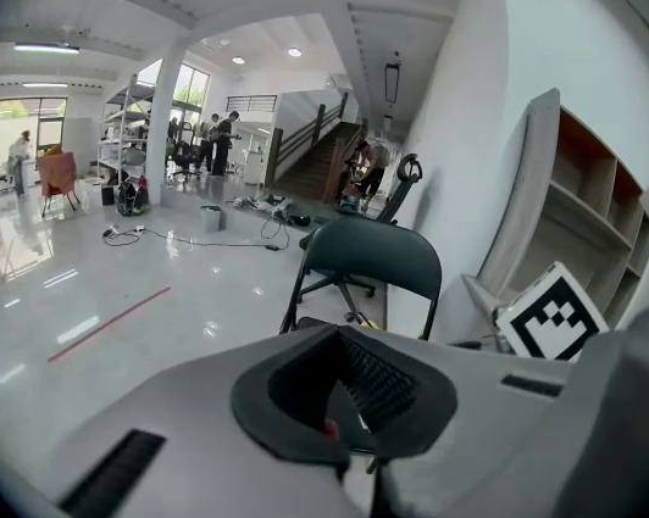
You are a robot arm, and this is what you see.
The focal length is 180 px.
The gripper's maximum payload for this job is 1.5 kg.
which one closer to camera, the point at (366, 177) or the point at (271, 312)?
point at (271, 312)
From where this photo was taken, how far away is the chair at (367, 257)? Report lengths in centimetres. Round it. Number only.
55
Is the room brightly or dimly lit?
Brightly lit
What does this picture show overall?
A wide-angle view of a bright indoor space with a glossy pale floor, a black chair in front, a staircase and several people in the background.
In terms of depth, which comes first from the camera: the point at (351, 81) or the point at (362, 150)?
point at (351, 81)
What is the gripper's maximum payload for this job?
1.5 kg
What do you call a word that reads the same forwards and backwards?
A palindrome
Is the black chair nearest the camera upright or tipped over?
Upright
